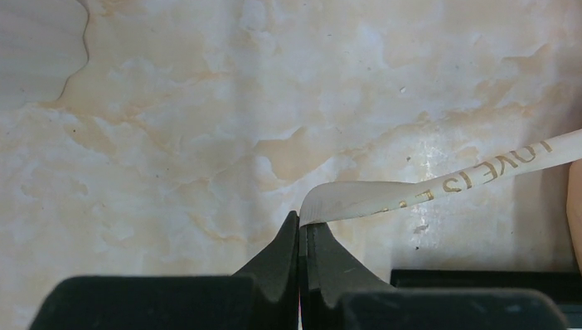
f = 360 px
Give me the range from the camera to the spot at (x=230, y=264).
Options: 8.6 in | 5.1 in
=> 8.6 in
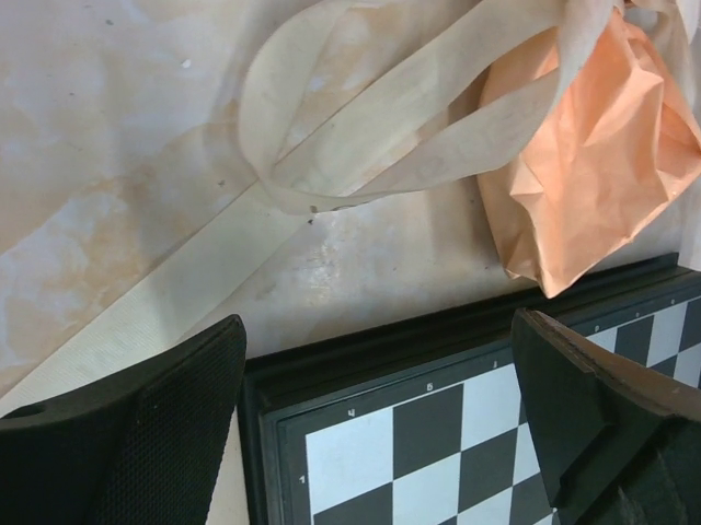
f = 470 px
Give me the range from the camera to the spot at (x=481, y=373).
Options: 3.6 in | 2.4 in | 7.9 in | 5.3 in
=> 7.9 in
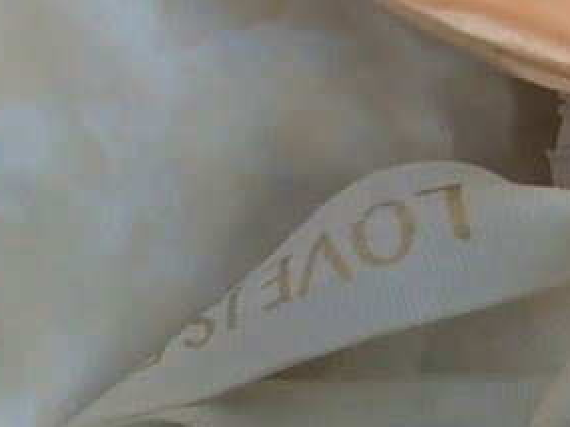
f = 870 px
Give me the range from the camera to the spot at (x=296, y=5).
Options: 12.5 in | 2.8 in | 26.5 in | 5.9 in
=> 5.9 in
